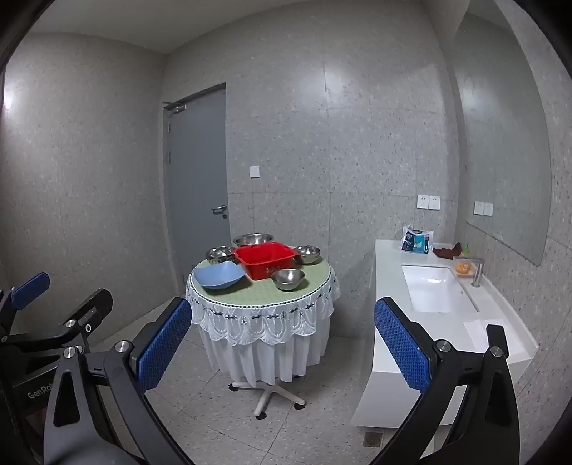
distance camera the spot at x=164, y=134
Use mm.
about 2043 mm
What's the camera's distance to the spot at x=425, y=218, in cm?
about 120.4 cm
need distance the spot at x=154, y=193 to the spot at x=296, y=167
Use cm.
about 171.3 cm
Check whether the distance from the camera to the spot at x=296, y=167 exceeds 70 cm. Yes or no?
yes
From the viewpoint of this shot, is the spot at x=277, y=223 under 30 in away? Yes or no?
no
